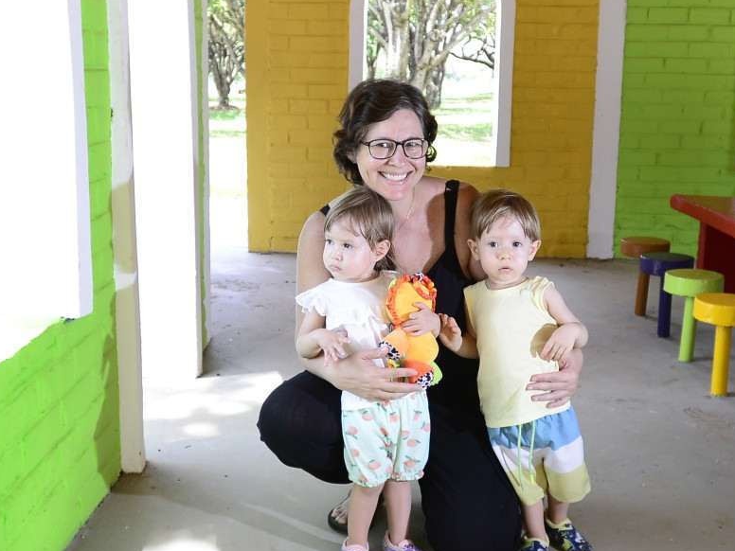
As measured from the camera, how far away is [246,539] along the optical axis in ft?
10.3

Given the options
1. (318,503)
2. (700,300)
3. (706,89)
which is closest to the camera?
(318,503)

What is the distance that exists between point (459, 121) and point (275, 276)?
12.0 metres

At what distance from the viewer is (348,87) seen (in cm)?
803

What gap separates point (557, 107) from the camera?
7980 mm

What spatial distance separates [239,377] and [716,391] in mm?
2323

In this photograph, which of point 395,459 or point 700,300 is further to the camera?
point 700,300

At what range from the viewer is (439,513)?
2930 millimetres

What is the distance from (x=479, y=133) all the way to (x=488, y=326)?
15714mm

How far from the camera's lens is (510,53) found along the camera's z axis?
25.8 feet

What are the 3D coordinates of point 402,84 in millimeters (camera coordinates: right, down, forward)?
(105, -577, 2949)

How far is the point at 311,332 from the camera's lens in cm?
279

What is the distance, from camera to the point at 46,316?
2881 millimetres

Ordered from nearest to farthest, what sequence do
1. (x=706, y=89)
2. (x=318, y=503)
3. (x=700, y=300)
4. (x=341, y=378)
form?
(x=341, y=378) < (x=318, y=503) < (x=700, y=300) < (x=706, y=89)

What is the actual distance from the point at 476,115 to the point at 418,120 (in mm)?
16303

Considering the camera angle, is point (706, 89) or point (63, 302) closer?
point (63, 302)

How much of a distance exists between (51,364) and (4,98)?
766 mm

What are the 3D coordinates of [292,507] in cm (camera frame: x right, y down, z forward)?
(-26, 80, 338)

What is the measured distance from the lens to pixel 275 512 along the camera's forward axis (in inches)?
132

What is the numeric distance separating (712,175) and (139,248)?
519 cm

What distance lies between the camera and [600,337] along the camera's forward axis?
5721 millimetres

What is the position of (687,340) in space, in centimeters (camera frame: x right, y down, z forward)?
(172, 35, 519)

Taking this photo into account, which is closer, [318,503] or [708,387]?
[318,503]
